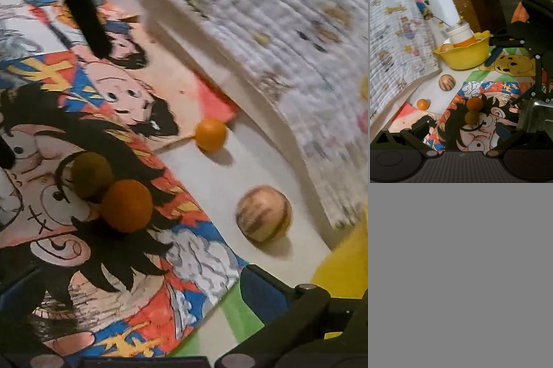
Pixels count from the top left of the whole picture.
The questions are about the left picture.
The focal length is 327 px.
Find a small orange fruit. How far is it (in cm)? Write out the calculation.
Position in the image: (210, 135)
Endpoints: (194, 129), (225, 142)
Size in pixels = √((225 - 194)² + (142 - 129)²) = 34 px
True size ≈ 3.3 cm
Distance from the camera = focal length × true size / size in pixels = 327 × 3.3 / 34 = 31.7 cm
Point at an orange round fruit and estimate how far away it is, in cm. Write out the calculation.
Position in the image: (127, 205)
Endpoints: (115, 229), (141, 183)
Size in pixels = √((141 - 115)² + (229 - 183)²) = 53 px
True size ≈ 3.4 cm
Distance from the camera = focal length × true size / size in pixels = 327 × 3.4 / 53 = 21.0 cm
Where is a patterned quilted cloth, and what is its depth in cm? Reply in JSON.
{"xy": [335, 42], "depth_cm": 25.2}
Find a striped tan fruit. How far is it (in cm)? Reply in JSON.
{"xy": [262, 213], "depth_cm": 25.7}
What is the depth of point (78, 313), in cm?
16.7
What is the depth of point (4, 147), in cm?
15.9
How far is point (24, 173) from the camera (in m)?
0.205
